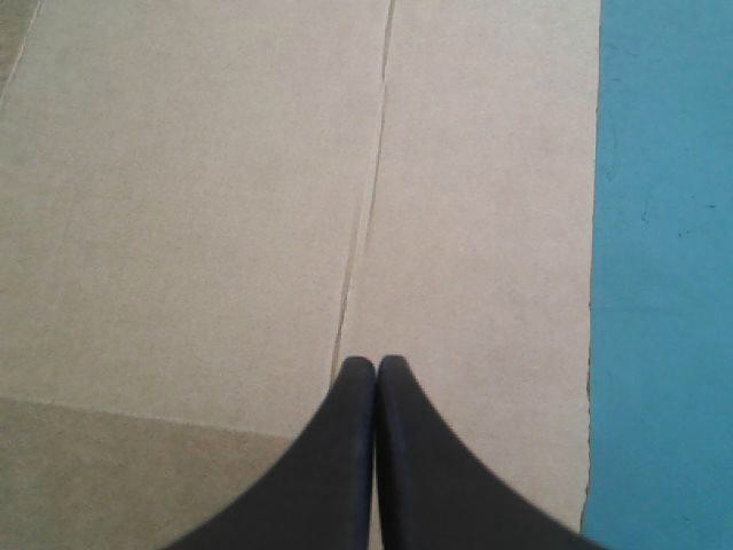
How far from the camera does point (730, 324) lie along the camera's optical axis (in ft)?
0.74

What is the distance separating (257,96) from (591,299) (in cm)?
17.7

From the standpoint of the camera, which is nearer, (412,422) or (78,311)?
(412,422)

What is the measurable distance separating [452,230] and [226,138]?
4.50 inches

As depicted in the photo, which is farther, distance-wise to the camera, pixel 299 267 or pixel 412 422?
pixel 299 267

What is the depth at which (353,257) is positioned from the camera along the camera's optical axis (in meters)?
0.25

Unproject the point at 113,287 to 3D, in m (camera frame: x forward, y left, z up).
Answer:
(0.244, 0.108, -0.017)

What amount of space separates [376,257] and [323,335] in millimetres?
40

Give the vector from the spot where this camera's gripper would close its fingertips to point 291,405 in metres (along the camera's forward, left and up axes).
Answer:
(0.105, 0.031, -0.031)

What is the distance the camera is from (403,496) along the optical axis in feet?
0.23

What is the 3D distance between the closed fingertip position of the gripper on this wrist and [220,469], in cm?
12.6

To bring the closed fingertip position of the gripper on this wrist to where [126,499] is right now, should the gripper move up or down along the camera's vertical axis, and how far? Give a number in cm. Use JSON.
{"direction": "down", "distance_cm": 6.5}

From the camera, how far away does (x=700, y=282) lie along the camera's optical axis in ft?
0.76

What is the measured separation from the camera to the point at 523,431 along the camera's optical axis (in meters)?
0.22

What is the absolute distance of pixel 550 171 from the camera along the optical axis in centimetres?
25.3

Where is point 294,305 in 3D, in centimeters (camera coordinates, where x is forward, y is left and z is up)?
(24.0, 3.0, -2.4)

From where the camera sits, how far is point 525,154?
0.840ft

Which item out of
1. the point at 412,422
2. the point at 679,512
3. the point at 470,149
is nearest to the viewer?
the point at 412,422

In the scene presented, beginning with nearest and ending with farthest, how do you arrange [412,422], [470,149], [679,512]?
[412,422] < [679,512] < [470,149]

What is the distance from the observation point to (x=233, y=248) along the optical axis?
248mm

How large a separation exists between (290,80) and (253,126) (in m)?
0.03

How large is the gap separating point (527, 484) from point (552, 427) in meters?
0.02

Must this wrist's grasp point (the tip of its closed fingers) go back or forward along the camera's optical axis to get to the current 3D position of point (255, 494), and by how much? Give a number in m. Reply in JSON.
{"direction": "back", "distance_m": 0.051}

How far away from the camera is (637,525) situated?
20.7 centimetres

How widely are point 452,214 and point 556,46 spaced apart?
0.10 metres

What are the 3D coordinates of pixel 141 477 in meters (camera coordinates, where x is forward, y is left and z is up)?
(0.222, 0.087, -0.089)
